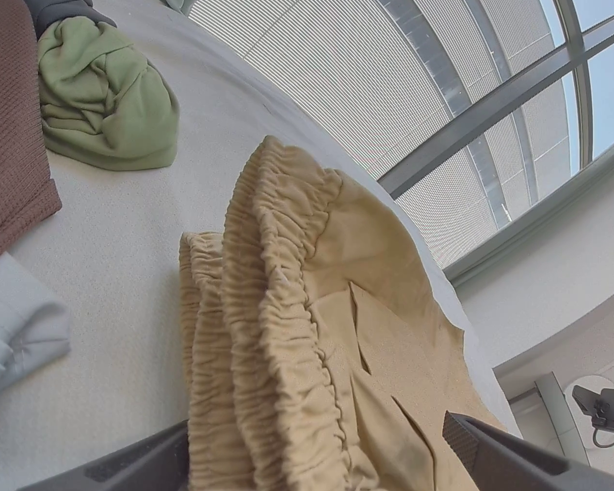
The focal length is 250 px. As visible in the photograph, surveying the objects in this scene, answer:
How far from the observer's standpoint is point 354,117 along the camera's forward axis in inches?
47.85

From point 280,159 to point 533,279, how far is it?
2.224 m

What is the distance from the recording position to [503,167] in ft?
4.595

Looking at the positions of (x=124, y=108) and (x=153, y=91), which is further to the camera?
(x=153, y=91)

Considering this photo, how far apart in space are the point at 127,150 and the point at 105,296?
81mm

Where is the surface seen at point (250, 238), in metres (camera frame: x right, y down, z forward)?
(-0.018, -0.002, 0.079)

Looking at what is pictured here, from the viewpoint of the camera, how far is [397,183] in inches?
55.34

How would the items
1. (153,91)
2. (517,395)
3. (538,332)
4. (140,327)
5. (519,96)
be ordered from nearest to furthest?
1. (140,327)
2. (153,91)
3. (519,96)
4. (538,332)
5. (517,395)

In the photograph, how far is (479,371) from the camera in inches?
19.51

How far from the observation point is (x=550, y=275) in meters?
1.389

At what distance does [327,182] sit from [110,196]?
105 mm

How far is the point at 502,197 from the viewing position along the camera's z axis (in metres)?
1.565

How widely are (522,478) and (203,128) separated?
29.2 centimetres

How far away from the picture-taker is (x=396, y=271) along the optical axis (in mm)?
156

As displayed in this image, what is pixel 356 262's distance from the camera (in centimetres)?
12.4

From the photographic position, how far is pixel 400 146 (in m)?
1.371

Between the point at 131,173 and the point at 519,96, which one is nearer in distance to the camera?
the point at 131,173

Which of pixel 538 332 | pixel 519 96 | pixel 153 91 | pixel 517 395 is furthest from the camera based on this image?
pixel 517 395

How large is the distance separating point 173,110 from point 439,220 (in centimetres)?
180.2

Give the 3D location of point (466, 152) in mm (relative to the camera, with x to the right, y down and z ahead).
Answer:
(921, -583, 1315)

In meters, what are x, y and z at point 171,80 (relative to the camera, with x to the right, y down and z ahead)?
(-0.143, -0.181, 0.234)

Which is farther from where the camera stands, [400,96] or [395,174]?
[395,174]

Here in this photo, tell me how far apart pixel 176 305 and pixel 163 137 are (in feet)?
0.343
